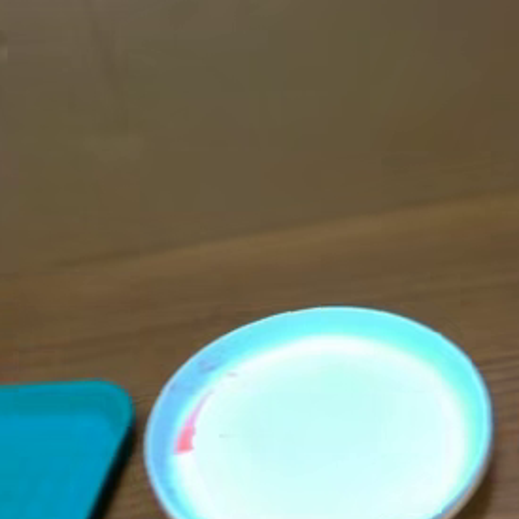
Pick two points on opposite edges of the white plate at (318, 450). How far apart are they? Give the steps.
Physical size ≈ 17.8 cm
Edges: (146, 444), (489, 444)
Size in the image = 489 - 146 = 343 px
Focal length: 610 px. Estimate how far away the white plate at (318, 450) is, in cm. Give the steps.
Depth = focal length * physical size / size in the image = 610 * 17.8 / 343 = 31.7 cm
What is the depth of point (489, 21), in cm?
53.6
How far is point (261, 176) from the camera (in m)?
0.62
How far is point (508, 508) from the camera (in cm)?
28.5
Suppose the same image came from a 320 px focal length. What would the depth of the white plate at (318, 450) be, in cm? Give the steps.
Depth = focal length * physical size / size in the image = 320 * 17.8 / 343 = 16.6 cm
